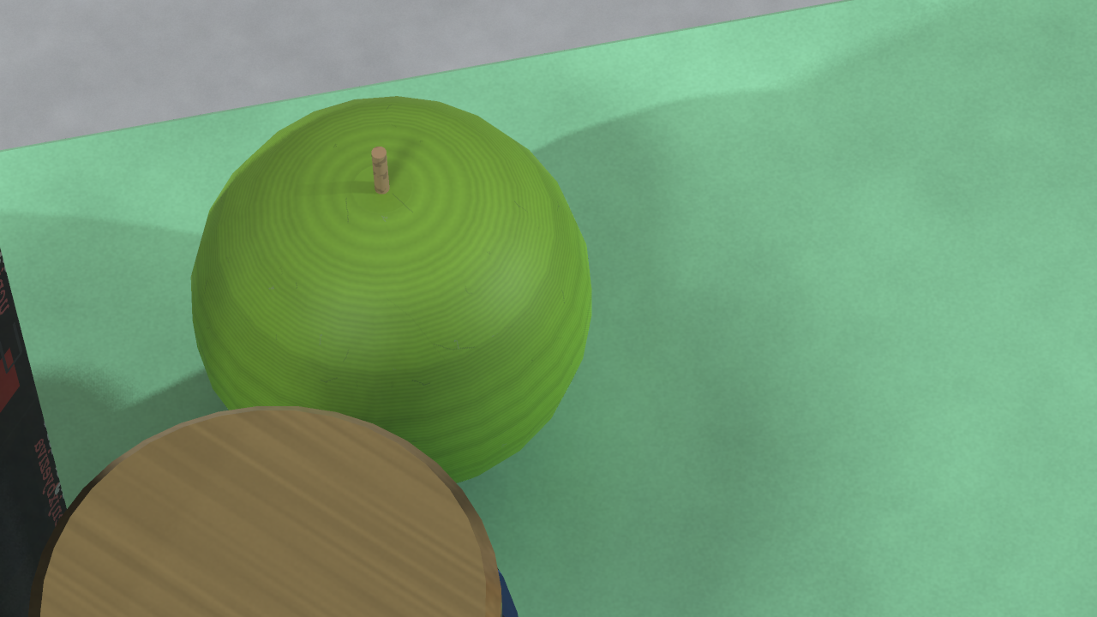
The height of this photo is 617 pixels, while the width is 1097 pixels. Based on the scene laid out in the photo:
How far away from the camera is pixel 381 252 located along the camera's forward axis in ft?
1.892

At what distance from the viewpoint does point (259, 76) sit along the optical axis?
1.778 m

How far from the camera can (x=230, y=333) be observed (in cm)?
58.7

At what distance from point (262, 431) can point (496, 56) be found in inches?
51.62

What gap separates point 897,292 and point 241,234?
0.435ft

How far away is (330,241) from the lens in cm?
57.8

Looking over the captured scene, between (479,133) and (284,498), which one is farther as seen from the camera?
(479,133)

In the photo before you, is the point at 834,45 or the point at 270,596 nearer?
the point at 270,596

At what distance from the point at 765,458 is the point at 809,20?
0.102 metres

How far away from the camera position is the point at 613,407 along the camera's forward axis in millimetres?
634

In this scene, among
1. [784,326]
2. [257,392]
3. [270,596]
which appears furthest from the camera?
[784,326]

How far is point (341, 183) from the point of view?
583mm

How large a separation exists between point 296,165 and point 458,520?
132 mm

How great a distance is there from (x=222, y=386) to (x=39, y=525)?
0.200ft

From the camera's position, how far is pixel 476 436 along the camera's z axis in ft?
1.930

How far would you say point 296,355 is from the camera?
579 millimetres

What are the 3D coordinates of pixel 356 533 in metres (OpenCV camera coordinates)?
(-0.026, 0.031, 0.471)

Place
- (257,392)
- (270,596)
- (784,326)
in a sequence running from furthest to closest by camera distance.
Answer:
1. (784,326)
2. (257,392)
3. (270,596)

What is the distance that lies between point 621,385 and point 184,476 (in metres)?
0.172

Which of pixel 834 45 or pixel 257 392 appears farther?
pixel 834 45

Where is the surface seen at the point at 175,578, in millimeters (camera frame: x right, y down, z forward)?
(-51, 37, 468)

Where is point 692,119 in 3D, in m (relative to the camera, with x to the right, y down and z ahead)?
(0.028, -0.037, 0.671)

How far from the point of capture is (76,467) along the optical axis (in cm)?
62.8
